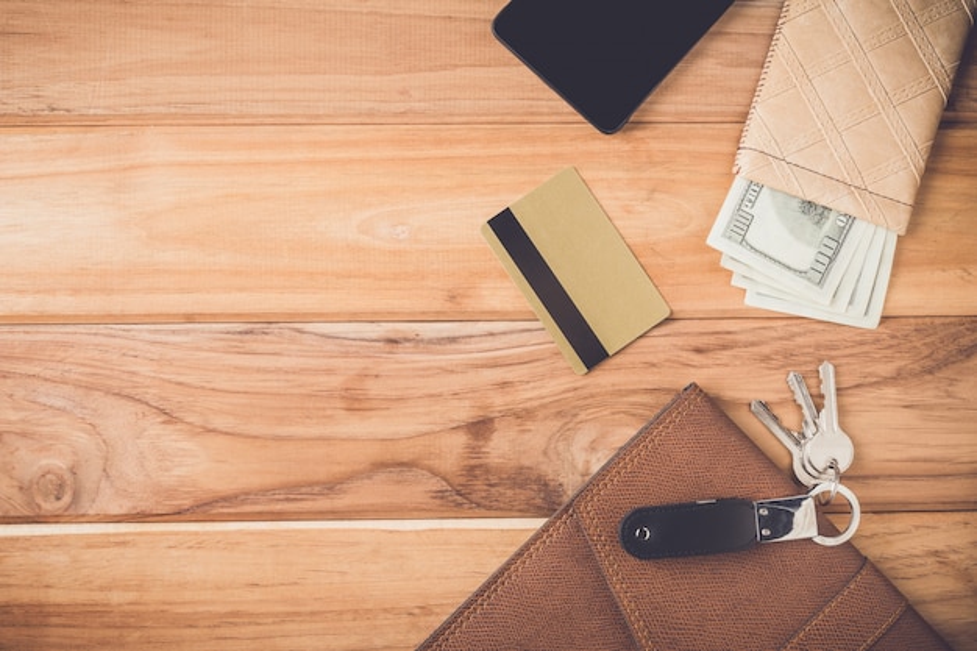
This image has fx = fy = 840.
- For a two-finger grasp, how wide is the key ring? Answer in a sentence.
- A gripper closing on the key ring needs an opening of about 3.1 cm.
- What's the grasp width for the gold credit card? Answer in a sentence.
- Width-wise, the gold credit card comes in at 5.6 cm.
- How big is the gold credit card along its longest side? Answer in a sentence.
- The true length of the gold credit card, not its pixel size, is 8.9 cm.
